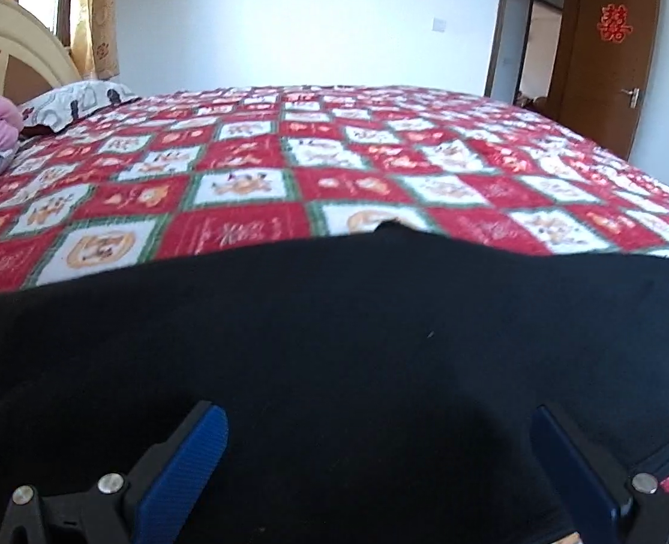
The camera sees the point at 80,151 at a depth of 43.3 cm.
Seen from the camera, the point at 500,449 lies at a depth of 9.9 cm.
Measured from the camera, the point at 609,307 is 15.5 cm away.
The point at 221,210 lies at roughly 23.6 cm from the camera.
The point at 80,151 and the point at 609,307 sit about 63.1 cm from each other.
